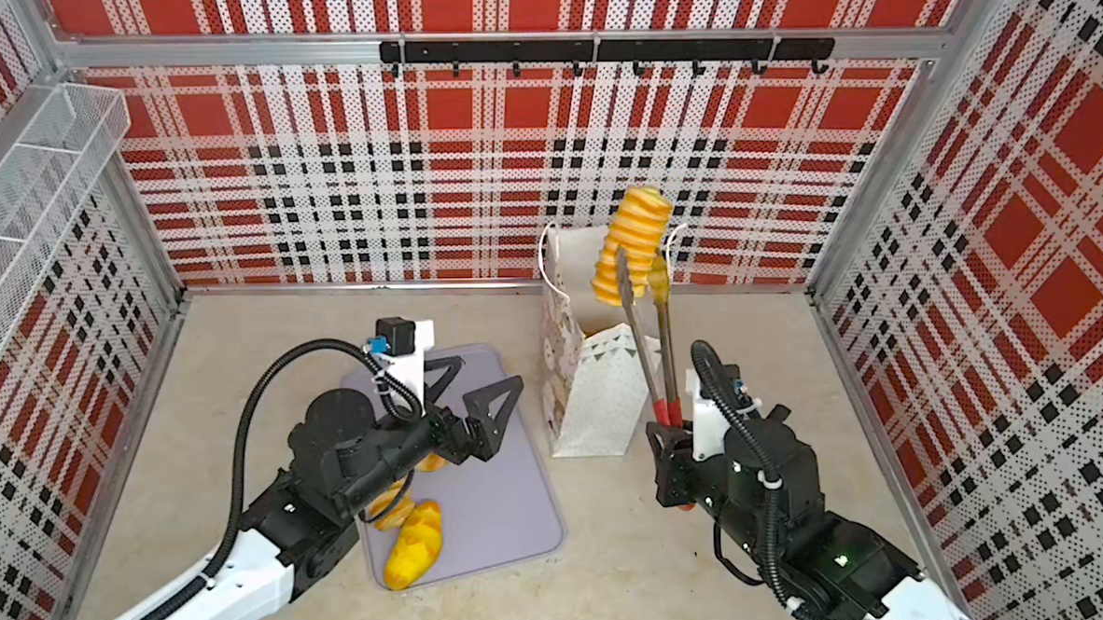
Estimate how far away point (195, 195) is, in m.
1.122
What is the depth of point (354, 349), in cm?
62.9
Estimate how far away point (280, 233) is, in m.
1.194
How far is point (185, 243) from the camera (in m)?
1.189
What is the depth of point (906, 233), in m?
1.037
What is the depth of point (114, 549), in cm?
93.6
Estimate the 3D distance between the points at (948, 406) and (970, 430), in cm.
5.3
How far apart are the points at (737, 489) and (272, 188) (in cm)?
87.0
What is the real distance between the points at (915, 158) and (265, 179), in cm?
99.7
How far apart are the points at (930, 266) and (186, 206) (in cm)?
115.0
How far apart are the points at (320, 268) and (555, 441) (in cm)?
56.1
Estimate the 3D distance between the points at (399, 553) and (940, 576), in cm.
74.4
